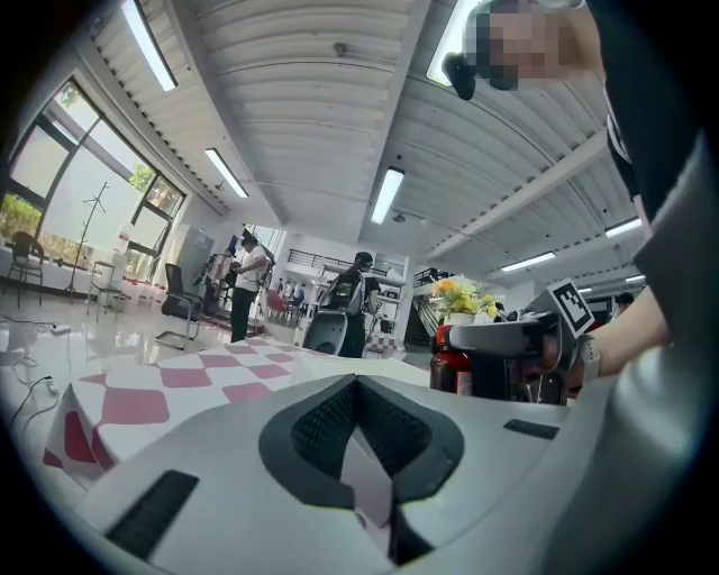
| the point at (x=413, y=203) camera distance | 2683 millimetres |
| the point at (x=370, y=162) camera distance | 2006 millimetres |
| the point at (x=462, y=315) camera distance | 464 millimetres |
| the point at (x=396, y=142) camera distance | 1629 millimetres |
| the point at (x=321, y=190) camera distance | 2778 millimetres |
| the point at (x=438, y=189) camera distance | 2206 millimetres |
